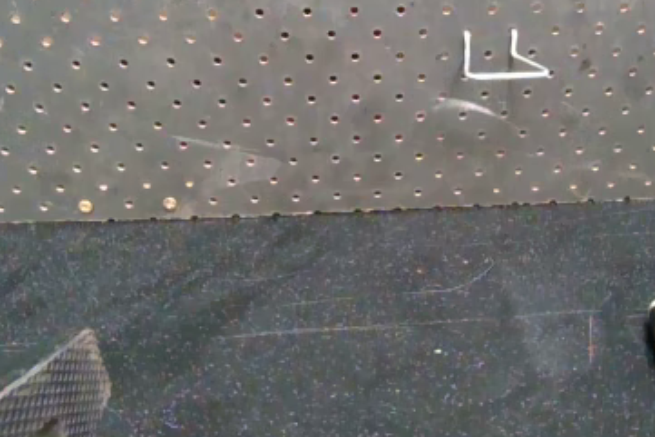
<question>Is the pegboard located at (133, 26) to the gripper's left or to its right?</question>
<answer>left</answer>
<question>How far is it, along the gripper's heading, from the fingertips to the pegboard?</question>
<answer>~235 mm</answer>
